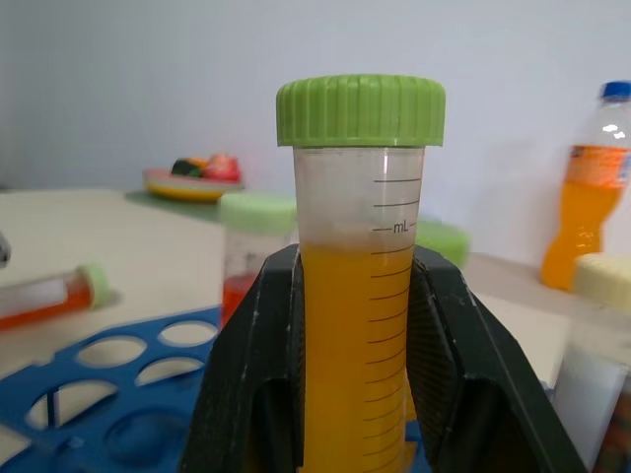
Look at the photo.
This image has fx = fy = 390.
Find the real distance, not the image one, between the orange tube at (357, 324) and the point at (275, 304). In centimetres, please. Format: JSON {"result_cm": 1.9}
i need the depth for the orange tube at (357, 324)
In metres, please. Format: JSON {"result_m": 0.078}
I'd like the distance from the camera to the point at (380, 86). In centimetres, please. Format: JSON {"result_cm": 6.6}
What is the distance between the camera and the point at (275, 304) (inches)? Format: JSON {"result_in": 2.7}
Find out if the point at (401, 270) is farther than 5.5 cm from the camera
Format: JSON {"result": true}
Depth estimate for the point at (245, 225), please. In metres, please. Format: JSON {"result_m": 0.160}
